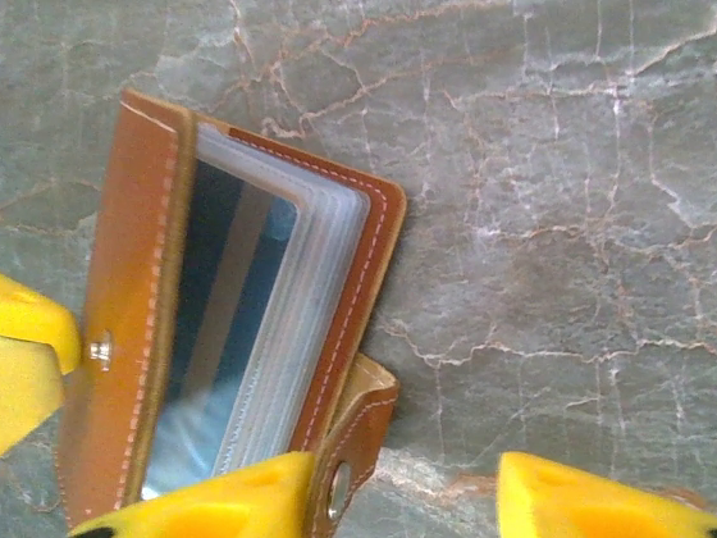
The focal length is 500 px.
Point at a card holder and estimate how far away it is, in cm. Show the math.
Location: (242, 247)
Endpoints: (85, 304), (367, 357)
Apparent size = sqrt((367 - 85)^2 + (357 - 304)^2) = 287 px
Physical size: about 6.9 cm
Distance = focal length * physical size / apparent size = 500 * 6.9 / 287 = 12.0 cm
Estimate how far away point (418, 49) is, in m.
0.118
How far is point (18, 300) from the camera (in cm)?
12.2
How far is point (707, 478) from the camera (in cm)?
9.8
